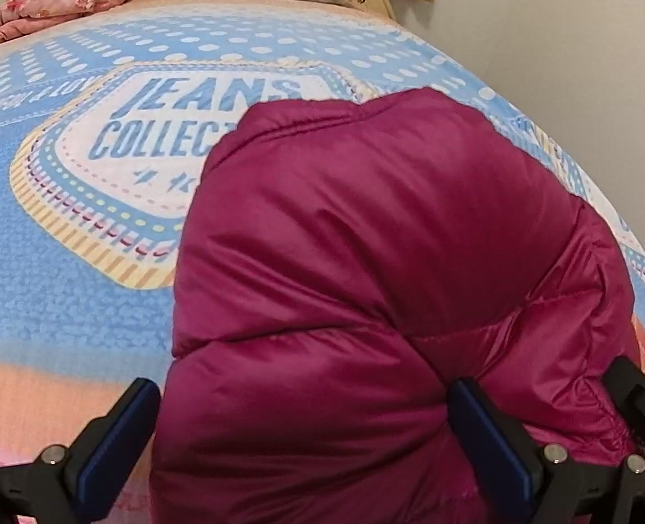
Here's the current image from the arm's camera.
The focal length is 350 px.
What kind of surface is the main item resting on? It is resting on a bed with a patterned, mostly blue cover.
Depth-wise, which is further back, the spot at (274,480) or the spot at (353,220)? the spot at (353,220)
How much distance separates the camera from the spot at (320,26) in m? roughly 0.620 m
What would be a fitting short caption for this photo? Puffy garment between robot grippers
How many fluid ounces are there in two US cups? 16 fluid ounces
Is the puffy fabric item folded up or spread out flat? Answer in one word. Folded
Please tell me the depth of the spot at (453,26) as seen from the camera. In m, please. roughly 1.330 m
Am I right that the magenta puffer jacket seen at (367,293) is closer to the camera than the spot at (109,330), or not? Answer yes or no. yes
